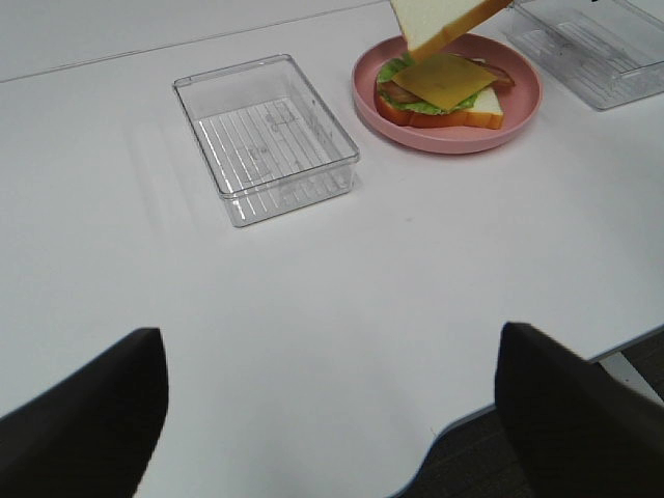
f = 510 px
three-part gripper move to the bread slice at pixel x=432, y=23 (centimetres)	right 10.3, up 7.9, forward 42.1
